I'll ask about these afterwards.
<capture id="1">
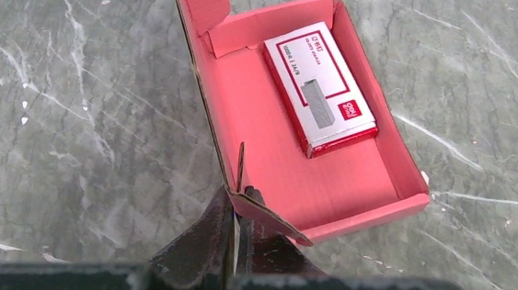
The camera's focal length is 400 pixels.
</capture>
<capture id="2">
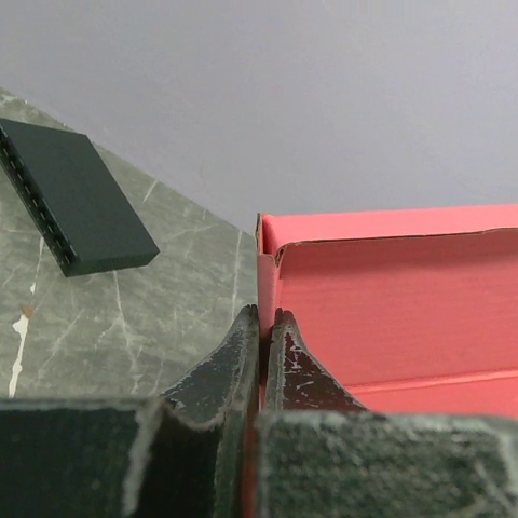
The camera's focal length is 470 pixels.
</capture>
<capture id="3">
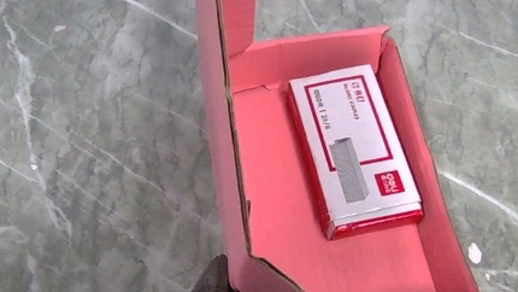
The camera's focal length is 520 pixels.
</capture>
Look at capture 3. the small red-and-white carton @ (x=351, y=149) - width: 3.9cm
